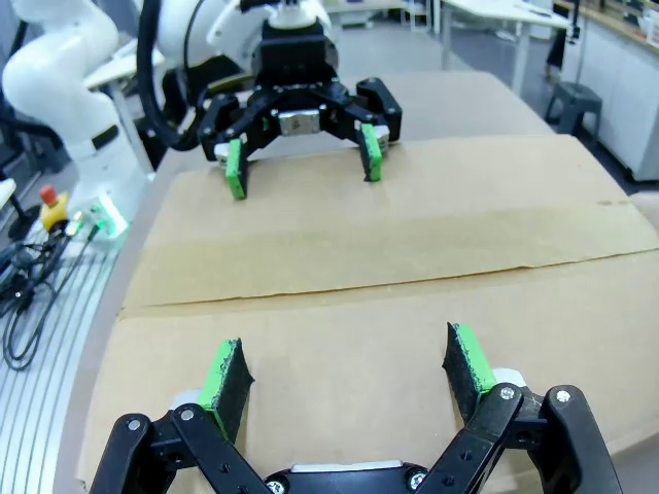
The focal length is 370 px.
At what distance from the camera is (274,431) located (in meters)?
0.133

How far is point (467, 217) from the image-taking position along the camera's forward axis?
0.213 metres

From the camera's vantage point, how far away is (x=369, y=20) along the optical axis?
385.3 centimetres

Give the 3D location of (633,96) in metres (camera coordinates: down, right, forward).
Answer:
(-0.859, 1.652, 1.421)

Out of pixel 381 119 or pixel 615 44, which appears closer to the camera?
pixel 381 119

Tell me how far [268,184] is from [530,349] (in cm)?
19.4

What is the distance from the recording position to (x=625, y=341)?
0.137 meters

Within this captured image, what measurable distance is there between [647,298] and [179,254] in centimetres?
27.2

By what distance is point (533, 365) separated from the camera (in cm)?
14.0

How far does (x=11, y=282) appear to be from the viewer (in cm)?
53.1

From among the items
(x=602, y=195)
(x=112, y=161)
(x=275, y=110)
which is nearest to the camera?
(x=602, y=195)

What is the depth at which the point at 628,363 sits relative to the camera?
129 millimetres

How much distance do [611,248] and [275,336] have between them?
0.198m

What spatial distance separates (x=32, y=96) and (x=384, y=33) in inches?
150.11

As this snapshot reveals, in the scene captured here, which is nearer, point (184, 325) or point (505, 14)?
point (184, 325)

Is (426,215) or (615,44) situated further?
(615,44)

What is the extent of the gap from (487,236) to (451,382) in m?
0.097

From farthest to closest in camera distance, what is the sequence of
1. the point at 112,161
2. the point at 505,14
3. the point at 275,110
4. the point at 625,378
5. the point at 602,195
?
1. the point at 505,14
2. the point at 112,161
3. the point at 275,110
4. the point at 602,195
5. the point at 625,378

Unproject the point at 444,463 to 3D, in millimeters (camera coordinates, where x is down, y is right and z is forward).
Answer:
(49, 26, 75)

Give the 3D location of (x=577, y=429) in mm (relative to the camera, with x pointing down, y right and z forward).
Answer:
(46, 64, 75)

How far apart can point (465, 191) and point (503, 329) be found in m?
0.106

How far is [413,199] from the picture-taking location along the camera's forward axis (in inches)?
9.00

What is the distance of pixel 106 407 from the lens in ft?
0.464
